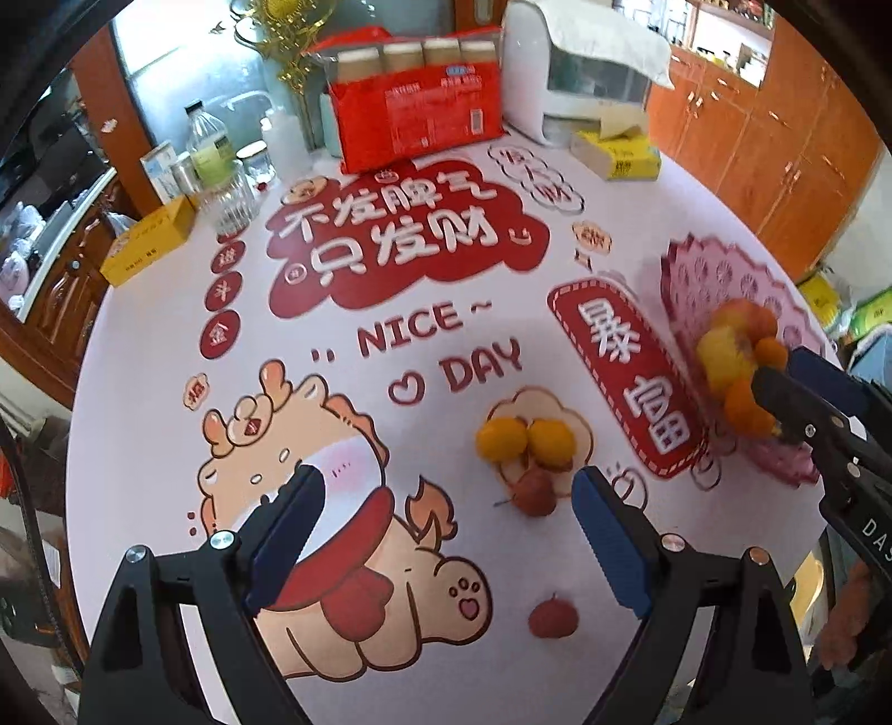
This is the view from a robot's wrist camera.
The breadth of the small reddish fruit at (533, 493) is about 0.030 meters.
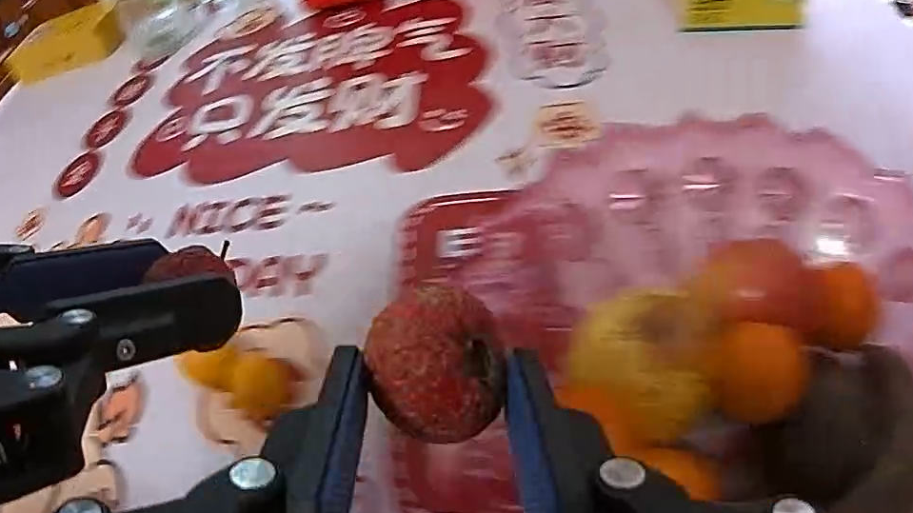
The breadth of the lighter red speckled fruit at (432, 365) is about 0.028 meters.
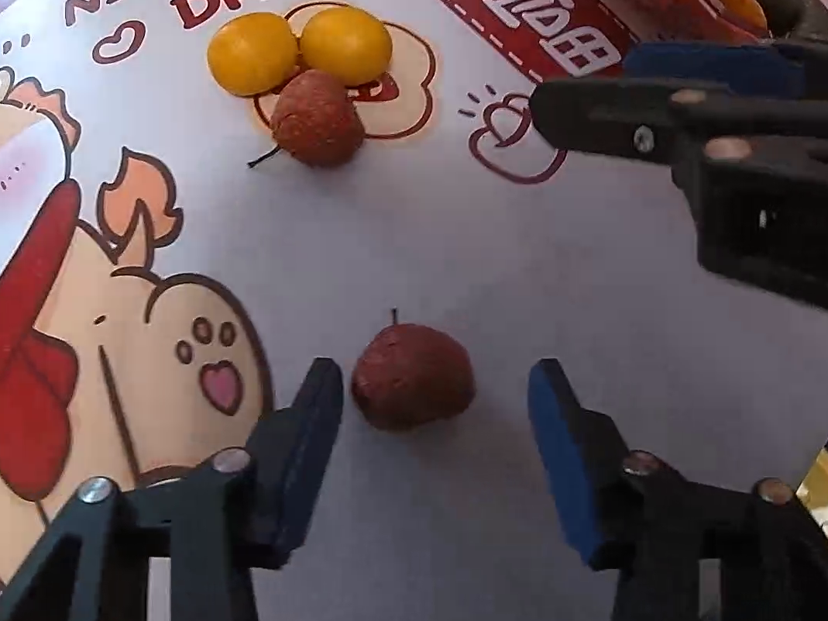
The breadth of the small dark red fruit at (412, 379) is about 0.031 meters.
